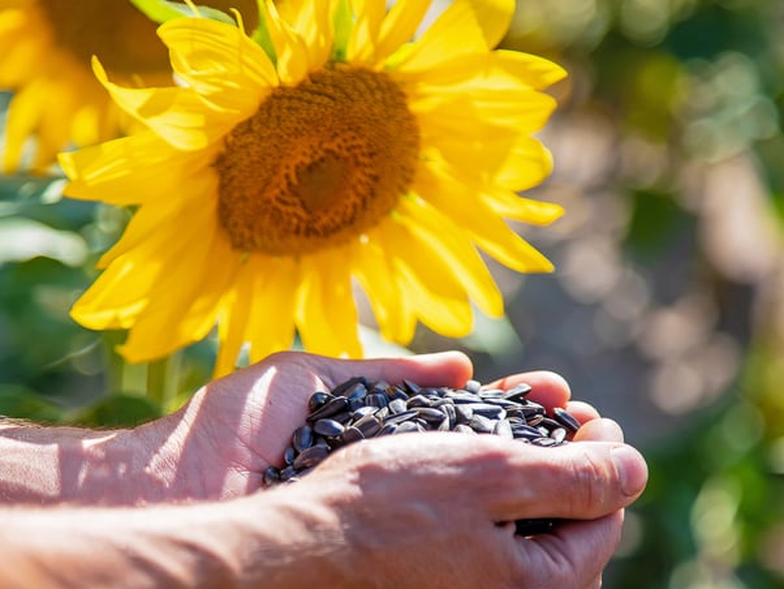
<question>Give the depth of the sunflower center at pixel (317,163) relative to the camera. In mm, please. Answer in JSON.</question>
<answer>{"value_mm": 890}</answer>
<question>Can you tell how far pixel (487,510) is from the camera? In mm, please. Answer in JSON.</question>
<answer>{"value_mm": 806}</answer>
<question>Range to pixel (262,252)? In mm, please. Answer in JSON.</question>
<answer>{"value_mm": 907}</answer>
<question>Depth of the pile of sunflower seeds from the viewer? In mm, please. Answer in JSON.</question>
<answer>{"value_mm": 877}</answer>
